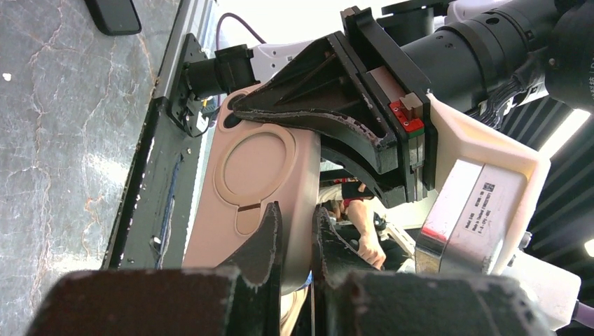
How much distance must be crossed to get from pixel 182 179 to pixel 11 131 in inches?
9.46

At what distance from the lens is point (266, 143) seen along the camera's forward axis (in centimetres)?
18.1

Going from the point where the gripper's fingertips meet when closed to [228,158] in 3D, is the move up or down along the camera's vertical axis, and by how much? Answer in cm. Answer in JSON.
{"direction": "up", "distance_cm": 2.5}

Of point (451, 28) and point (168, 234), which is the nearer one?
point (451, 28)

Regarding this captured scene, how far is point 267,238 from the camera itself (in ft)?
0.312

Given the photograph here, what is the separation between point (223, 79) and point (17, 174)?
314 mm

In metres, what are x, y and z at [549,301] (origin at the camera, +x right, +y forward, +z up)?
(0.094, 0.113, -0.050)

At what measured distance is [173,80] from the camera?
497mm

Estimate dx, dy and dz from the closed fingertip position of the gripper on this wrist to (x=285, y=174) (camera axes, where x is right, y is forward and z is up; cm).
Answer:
(-0.7, 1.1, 1.6)

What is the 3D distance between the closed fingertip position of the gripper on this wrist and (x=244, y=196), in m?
0.035

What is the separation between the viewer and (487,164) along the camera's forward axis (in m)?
0.107

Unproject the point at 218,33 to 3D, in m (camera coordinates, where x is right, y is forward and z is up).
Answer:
(-0.196, 0.711, 0.319)

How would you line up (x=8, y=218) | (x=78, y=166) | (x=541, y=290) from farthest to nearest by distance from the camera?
(x=78, y=166), (x=8, y=218), (x=541, y=290)

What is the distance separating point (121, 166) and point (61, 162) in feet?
0.248

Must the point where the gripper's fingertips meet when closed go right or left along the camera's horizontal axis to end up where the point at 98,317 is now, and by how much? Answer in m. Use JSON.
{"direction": "left", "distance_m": 0.019}

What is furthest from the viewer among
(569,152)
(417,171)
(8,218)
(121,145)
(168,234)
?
(569,152)

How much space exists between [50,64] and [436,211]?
371 millimetres

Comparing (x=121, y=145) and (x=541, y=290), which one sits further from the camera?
(x=121, y=145)

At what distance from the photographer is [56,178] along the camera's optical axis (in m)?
0.285

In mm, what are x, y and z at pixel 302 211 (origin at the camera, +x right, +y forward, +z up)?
(0, 126, -18)

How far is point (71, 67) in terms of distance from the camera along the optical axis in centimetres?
31.8

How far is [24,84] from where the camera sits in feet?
0.884

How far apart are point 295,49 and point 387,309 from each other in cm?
46.3

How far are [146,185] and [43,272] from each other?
0.159m

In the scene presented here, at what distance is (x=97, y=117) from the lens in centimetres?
34.2

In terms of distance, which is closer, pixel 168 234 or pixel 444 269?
pixel 444 269

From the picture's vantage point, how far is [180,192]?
1.550ft
